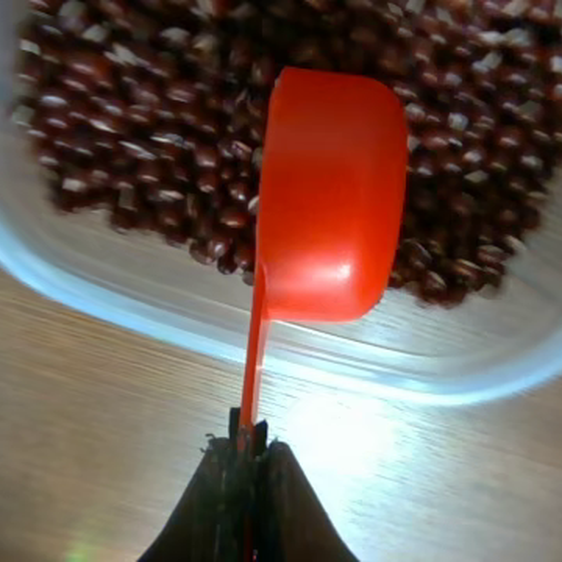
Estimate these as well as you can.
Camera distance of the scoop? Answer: 10.2 cm
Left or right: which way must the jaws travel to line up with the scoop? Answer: right
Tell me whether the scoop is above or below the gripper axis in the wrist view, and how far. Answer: 5.6 cm up
